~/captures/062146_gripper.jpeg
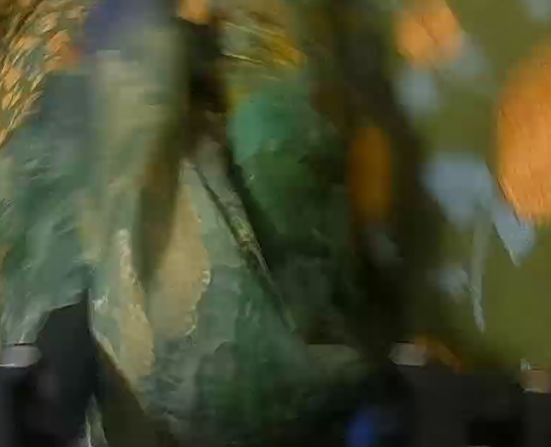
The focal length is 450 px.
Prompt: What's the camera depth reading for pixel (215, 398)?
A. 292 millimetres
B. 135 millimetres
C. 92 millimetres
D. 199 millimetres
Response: C.

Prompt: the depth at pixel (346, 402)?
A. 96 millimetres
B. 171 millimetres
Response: A.

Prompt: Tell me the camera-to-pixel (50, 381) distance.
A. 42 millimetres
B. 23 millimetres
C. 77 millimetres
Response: C.

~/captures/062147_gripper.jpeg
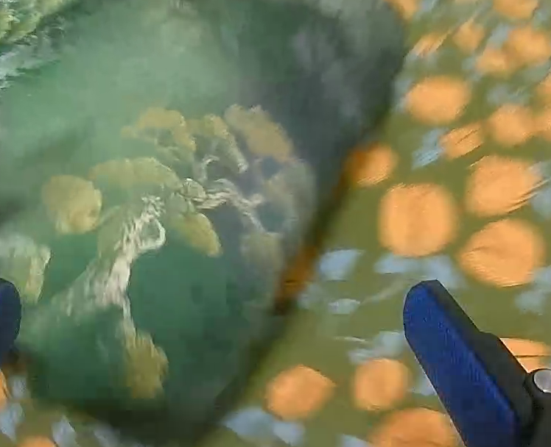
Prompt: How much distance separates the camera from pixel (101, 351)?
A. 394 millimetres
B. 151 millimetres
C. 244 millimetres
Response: B.

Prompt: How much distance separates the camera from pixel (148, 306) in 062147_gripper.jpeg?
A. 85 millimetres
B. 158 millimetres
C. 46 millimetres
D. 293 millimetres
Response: B.

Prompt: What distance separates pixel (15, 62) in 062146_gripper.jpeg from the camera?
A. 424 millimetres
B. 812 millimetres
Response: B.

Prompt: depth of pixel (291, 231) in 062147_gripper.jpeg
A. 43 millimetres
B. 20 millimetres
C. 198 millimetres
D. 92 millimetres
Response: C.

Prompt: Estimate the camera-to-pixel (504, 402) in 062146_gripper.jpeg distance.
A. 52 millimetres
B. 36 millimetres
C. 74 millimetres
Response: C.

